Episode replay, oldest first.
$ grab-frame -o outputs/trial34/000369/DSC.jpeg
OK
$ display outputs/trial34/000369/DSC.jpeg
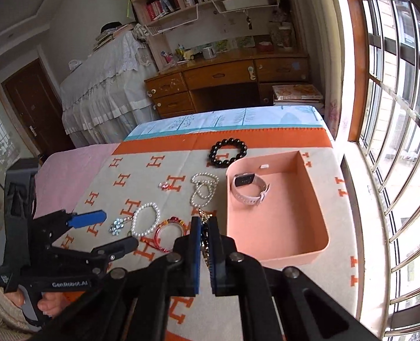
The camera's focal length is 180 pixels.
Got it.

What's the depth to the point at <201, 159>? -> roughly 41.5 centimeters
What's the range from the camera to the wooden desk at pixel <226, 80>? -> roughly 107.8 centimeters
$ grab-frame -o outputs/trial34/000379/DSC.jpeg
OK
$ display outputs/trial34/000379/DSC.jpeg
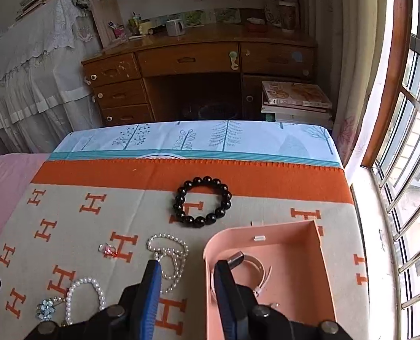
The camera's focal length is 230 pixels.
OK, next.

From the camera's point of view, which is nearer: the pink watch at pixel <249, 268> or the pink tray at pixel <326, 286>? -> the pink tray
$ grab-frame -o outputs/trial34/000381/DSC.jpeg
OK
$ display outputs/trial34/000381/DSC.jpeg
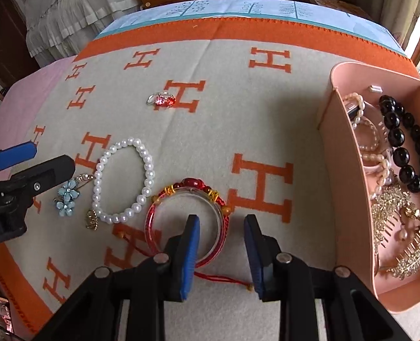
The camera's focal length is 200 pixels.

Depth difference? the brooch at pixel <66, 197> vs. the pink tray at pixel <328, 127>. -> roughly 2.8 centimeters
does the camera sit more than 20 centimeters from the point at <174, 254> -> no
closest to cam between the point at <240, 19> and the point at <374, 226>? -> the point at <374, 226>
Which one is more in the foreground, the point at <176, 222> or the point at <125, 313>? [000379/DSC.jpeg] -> the point at <125, 313>
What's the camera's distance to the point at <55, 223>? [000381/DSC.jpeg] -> roughly 16.1 centimeters
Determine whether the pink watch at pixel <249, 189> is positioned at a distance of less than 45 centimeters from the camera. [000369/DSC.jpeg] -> yes
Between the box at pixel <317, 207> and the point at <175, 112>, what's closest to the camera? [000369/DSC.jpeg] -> the box at pixel <317, 207>
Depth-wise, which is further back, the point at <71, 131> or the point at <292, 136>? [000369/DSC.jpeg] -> the point at <71, 131>
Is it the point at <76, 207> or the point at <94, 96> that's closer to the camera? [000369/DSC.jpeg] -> the point at <76, 207>
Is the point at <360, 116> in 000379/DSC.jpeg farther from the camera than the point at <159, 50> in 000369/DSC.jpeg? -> no
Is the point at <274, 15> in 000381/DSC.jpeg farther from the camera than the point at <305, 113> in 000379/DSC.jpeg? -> no
